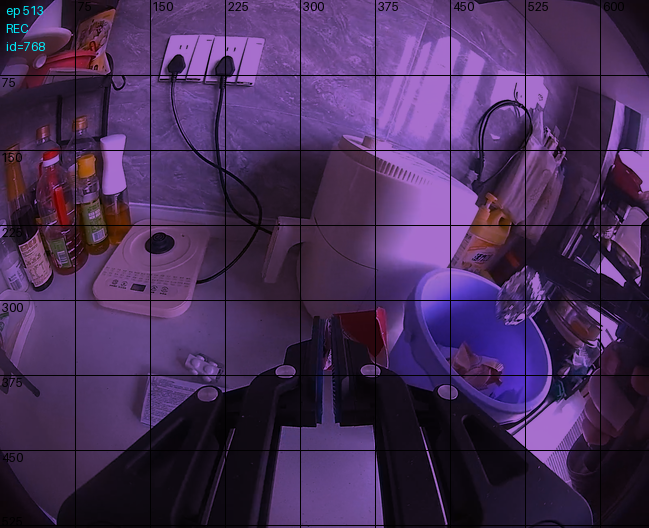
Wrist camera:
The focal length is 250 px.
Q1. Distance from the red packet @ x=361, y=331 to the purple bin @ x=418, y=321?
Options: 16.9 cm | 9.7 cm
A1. 9.7 cm

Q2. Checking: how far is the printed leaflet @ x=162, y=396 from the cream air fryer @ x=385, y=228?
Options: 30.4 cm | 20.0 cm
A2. 30.4 cm

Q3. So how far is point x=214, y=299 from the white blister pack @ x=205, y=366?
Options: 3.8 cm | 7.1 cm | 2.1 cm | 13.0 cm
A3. 13.0 cm

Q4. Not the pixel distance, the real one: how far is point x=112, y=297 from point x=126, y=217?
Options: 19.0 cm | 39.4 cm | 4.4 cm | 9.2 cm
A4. 19.0 cm

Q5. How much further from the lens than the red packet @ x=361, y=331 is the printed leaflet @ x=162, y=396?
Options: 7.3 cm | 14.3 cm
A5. 7.3 cm

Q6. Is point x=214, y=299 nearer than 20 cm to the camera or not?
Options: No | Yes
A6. No

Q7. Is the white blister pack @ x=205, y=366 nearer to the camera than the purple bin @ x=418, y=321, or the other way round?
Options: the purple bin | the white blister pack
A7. the purple bin

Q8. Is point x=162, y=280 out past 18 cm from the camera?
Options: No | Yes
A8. Yes

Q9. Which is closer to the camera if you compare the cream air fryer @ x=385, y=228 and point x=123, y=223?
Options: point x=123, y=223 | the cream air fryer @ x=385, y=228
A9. the cream air fryer @ x=385, y=228

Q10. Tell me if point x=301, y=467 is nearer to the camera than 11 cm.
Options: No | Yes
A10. No

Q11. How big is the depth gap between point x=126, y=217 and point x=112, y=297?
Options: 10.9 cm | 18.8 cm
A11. 10.9 cm

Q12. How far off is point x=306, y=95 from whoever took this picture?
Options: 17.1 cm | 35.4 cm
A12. 35.4 cm

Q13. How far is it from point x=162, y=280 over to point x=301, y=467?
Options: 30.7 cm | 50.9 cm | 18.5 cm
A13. 30.7 cm

